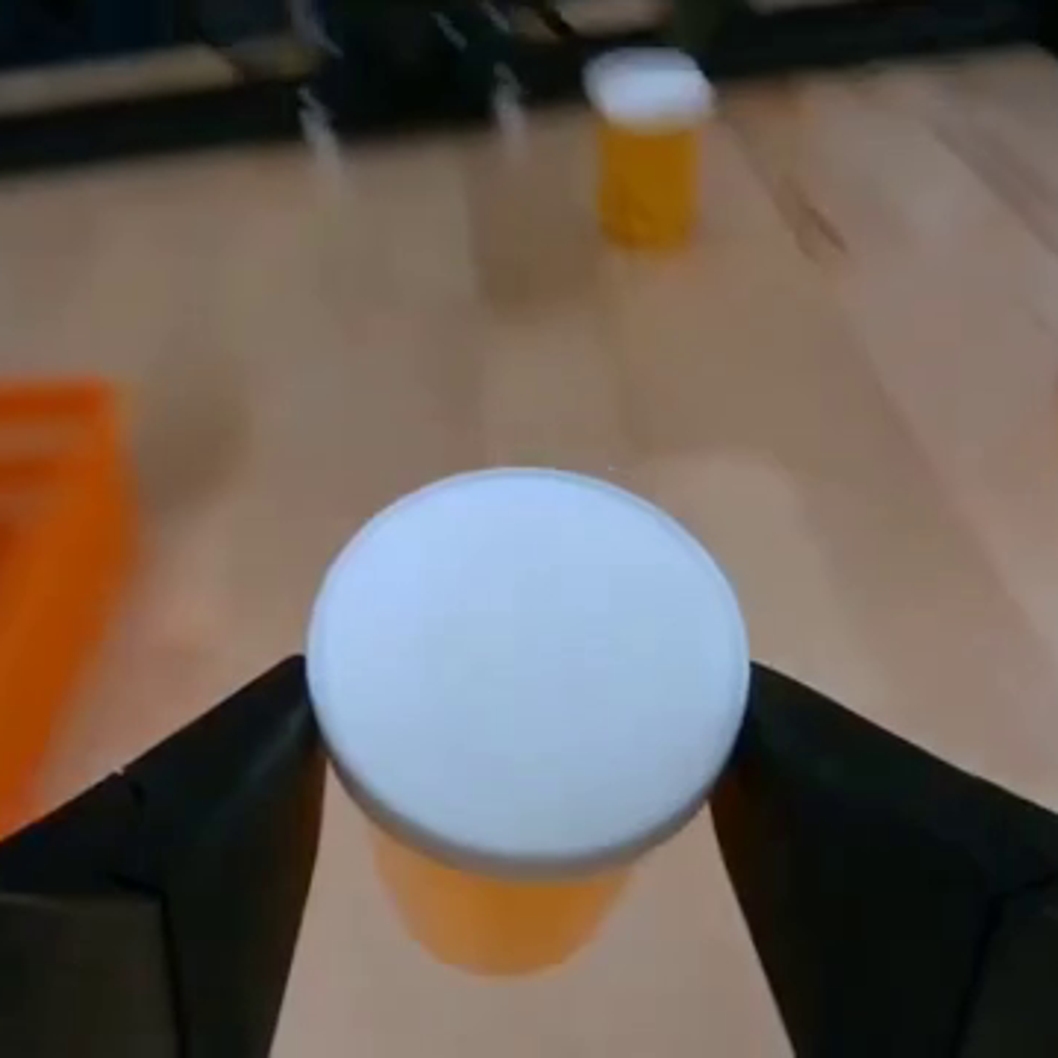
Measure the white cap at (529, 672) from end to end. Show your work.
Actual size ≈ 4.9 cm
Opposite edges: (443, 481), (625, 882)
Size in pixels = sqrt((625 - 443)^2 + (882 - 481)^2) = 440 px
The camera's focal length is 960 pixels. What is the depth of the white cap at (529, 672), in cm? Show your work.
Distance from the camera = focal length * actual size / size in pixels = 960 * 4.9 / 440 = 10.7 cm
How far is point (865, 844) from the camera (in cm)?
8.0
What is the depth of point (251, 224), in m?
0.489
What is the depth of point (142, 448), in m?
0.368
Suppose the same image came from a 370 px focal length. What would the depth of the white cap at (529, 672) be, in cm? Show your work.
Distance from the camera = focal length * actual size / size in pixels = 370 * 4.9 / 440 = 4.1 cm
